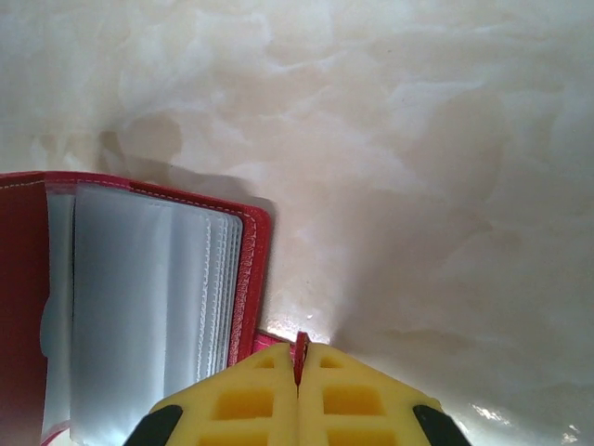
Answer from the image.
- Camera distance of the surface at <212, 266>?
- Roughly 0.108m from the viewpoint.
- From where this photo was taken, how far away is the surface at <465, 95>?
- 0.089m, roughly.
- Calculate the distance from the surface at <325, 155> to the surface at <465, 95>.
- My estimate is 0.039m.
- So which is further, the surface at <325, 155> or the surface at <588, 118>?
- I'd go with the surface at <325, 155>.
- Work out how far the surface at <337, 36> is from the surface at <212, 266>.
- Looks like 0.074m.
- The surface at <8, 292> vs the surface at <589, 313>: is the first one farther from the camera? (Y/N)
- Y.
- Camera distance of the surface at <337, 36>?
- Its depth is about 0.100m.
